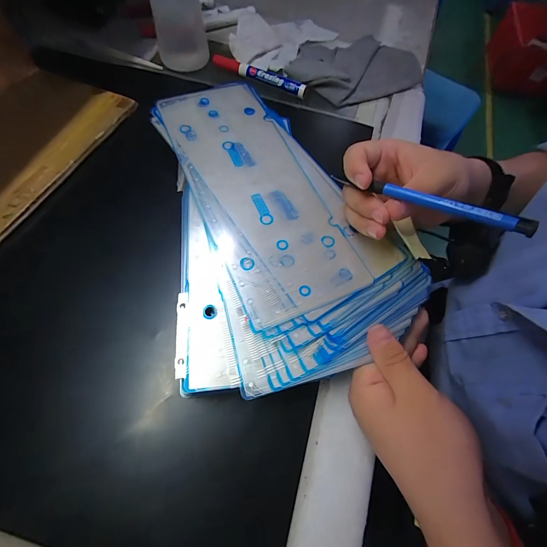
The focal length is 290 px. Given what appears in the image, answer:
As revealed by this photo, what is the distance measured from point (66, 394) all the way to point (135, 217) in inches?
13.56

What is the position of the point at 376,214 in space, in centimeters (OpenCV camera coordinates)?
(7.8, -4.4, 21.9)

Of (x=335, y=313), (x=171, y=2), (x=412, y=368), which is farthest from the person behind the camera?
(x=171, y=2)

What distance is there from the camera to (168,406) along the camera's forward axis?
0.61 meters

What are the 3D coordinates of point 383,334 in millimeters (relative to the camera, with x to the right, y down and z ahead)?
(78, 43, 205)

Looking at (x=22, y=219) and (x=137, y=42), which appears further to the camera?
(x=137, y=42)

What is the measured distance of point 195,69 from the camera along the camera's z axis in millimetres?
417

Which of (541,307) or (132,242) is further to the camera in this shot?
(132,242)

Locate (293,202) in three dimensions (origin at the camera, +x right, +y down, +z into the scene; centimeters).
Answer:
(1.9, -6.7, 27.2)

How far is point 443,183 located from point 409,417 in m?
0.17

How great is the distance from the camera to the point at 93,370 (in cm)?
55.8

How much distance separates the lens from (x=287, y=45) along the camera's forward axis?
450mm

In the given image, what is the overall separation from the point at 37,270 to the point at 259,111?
0.45m

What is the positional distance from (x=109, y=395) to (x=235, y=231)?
0.50 m

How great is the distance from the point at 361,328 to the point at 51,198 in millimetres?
334

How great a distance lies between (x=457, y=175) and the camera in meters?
0.23

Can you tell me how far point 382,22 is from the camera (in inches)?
21.37

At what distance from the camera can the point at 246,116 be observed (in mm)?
321

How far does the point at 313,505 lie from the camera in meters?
0.20

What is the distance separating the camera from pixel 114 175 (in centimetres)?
45.9

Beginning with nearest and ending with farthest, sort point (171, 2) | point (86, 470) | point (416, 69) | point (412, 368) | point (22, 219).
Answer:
point (412, 368), point (22, 219), point (171, 2), point (416, 69), point (86, 470)

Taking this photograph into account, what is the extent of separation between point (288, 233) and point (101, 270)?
445 millimetres
